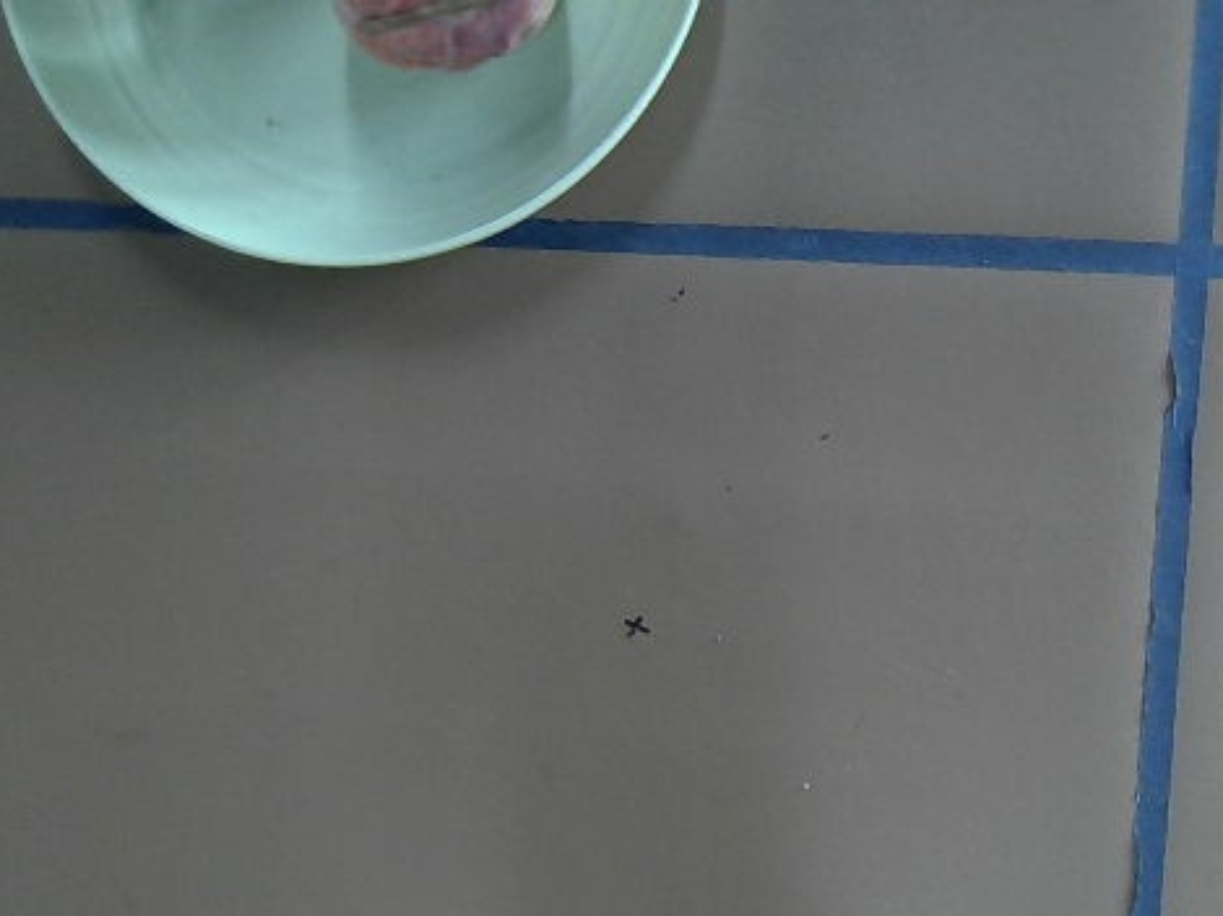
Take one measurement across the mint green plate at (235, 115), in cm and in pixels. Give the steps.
Physical size ≈ 17.4 cm
Edges: (66, 132), (625, 132)
Apparent size = 625 − 66 = 559 px
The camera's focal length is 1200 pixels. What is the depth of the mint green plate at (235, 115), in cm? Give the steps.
Depth = focal length × physical size / apparent size = 1200 × 17.4 / 559 = 37.4 cm
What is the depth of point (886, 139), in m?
0.38
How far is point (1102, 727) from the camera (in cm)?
38.0
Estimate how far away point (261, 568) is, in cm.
39.8
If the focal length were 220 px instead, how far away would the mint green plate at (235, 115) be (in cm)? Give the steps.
Depth = focal length × physical size / apparent size = 220 × 17.4 / 559 = 6.8 cm
